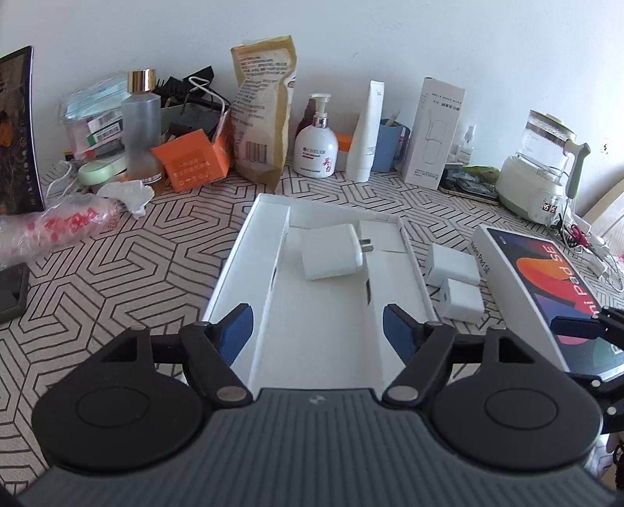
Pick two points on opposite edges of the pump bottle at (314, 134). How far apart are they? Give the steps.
Physical size ≈ 6.5 cm
Opposite edges: (299, 132), (337, 139)
Size in pixels = √((337 − 299)² + (139 − 132)²) = 39 px
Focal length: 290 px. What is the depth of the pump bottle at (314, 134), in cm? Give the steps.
Depth = focal length × physical size ÷ size in pixels = 290 × 6.5 ÷ 39 = 48.3 cm
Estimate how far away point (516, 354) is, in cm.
7.1
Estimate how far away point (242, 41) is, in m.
0.451
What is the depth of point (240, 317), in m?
0.124
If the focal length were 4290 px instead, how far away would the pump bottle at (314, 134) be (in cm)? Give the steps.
Depth = focal length × physical size ÷ size in pixels = 4290 × 6.5 ÷ 39 = 715.0 cm
